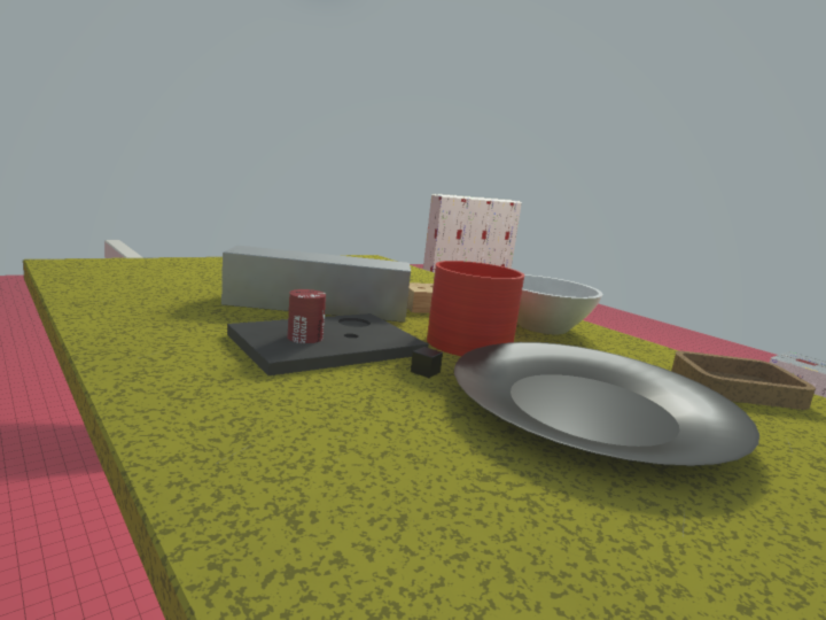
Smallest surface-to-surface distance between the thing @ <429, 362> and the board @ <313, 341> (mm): 25
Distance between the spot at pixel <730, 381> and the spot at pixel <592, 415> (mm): 165
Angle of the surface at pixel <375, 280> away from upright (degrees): 0
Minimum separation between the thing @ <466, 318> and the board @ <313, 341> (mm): 20
